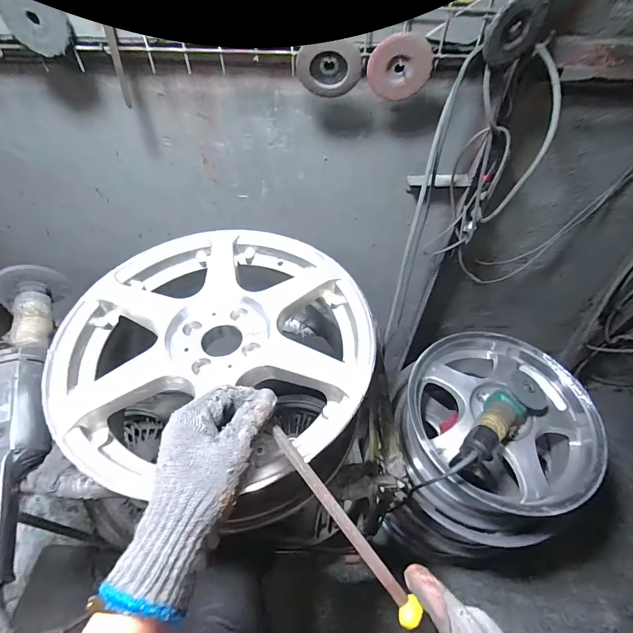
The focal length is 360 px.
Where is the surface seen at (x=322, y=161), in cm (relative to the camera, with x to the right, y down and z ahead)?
(1.1, -31.0, 71.3)

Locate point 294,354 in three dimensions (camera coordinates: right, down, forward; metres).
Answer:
(-0.032, 0.053, 0.507)

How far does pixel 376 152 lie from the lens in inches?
27.28

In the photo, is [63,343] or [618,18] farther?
[618,18]

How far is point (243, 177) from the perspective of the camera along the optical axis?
2.460ft

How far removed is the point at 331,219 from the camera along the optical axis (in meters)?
0.817

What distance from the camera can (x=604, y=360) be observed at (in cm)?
140.4

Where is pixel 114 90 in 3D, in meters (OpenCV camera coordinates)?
(-0.346, -0.387, 0.614)

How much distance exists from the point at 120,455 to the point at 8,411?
0.284 metres

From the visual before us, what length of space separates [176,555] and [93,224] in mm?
778

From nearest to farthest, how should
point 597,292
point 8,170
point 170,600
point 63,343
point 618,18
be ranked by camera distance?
point 170,600, point 63,343, point 618,18, point 8,170, point 597,292

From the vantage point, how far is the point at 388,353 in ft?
4.171

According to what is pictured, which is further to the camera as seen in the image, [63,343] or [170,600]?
[63,343]

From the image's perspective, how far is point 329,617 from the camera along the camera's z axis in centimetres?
99.3

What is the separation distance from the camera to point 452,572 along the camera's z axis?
1.110 meters

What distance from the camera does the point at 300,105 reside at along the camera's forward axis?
63.1cm

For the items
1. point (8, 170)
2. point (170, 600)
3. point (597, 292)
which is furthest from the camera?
point (597, 292)

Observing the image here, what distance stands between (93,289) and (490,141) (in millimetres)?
698

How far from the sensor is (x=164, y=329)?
0.511 metres

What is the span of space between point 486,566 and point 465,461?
2.193 ft

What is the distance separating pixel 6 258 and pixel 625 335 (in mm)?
1719

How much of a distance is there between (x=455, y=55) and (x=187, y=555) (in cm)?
67.7
